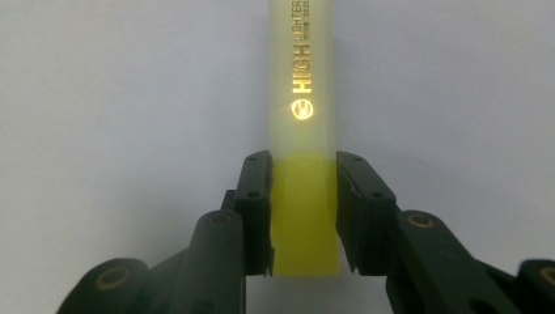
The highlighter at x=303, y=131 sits 0.08 m from the camera.
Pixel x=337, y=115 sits 0.13 m from the camera.
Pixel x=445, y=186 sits 0.13 m from the camera.
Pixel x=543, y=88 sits 0.14 m from the camera.
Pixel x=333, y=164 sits 0.09 m from the camera.
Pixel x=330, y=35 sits 0.09 m from the camera.
